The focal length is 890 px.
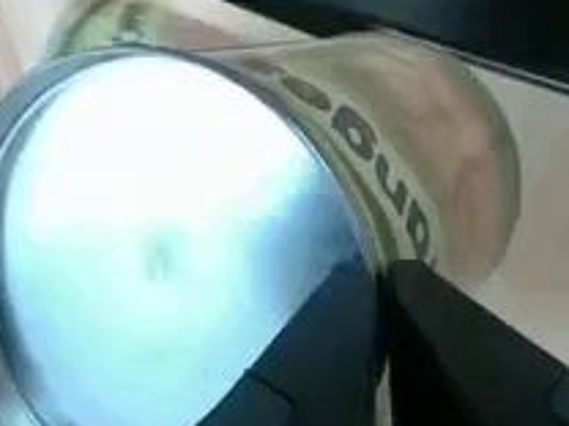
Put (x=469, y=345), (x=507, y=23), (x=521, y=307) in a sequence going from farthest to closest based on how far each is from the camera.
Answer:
1. (x=521, y=307)
2. (x=507, y=23)
3. (x=469, y=345)

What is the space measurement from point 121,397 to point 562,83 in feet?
0.253

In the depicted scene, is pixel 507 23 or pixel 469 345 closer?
pixel 469 345

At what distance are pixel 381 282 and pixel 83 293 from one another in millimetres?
52

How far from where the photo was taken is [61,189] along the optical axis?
0.435 feet

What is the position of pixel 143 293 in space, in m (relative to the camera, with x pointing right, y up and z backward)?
(-0.020, -0.012, -0.130)

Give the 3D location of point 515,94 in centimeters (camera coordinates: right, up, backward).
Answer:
(6.7, 3.5, -25.5)

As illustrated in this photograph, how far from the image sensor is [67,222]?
5.23 inches

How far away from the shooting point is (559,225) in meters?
0.243

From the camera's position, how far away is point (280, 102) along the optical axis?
0.373 feet

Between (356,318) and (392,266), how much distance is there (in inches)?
0.69

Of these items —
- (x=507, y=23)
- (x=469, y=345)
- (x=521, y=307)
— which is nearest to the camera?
(x=469, y=345)

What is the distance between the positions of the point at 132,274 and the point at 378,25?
51 mm

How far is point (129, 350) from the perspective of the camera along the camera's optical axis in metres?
0.132

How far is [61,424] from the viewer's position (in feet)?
0.454

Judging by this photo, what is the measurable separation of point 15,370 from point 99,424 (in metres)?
0.017

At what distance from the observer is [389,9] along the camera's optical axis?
12.2 cm

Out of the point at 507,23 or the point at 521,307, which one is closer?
the point at 507,23

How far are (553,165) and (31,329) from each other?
15.9 cm

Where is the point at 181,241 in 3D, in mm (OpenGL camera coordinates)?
(-14, -4, -126)

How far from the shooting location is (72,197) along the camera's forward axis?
0.433 ft

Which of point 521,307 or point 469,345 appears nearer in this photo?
point 469,345

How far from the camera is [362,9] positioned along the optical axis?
0.125m
